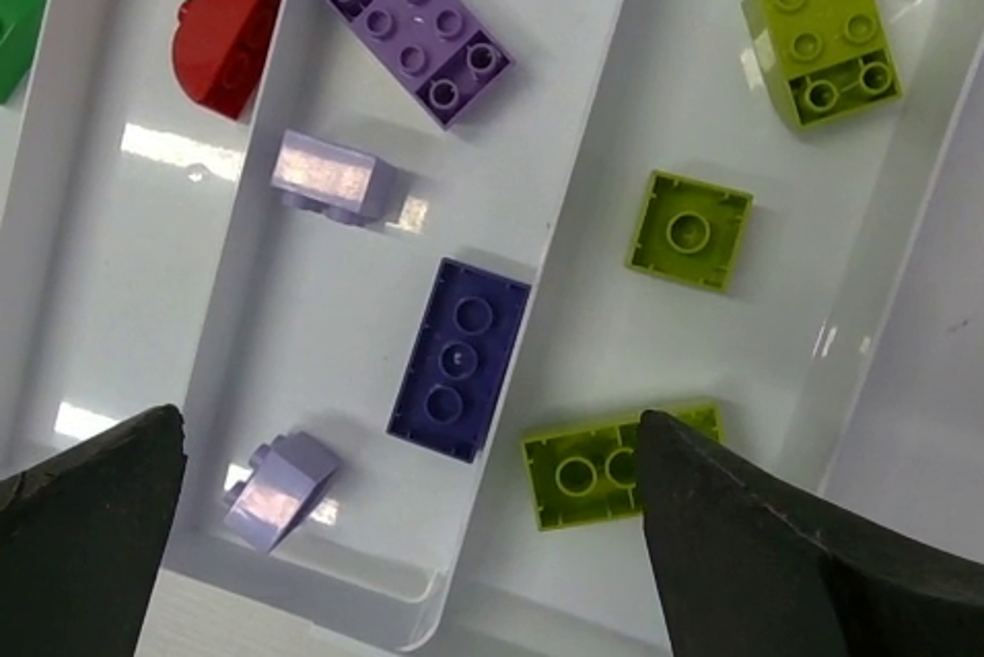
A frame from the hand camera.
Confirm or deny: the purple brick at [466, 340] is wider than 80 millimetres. no
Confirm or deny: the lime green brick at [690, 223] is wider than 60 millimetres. no
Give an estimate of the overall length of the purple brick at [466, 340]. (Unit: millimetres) It's 63 millimetres long.
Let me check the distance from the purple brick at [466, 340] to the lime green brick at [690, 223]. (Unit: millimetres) I'd say 82 millimetres.
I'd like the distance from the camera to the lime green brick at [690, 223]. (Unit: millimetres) The lime green brick at [690, 223] sits about 258 millimetres away.
